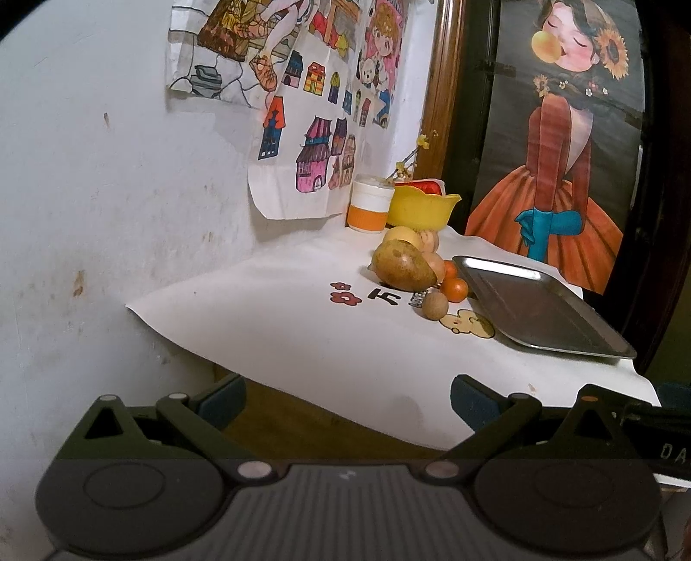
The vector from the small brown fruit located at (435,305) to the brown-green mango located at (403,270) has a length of 2.5 inches.
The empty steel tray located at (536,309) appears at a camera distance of 15.2 inches.
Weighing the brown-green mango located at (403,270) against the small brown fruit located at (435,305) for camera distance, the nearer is the small brown fruit.
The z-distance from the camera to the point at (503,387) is 8.3 inches.
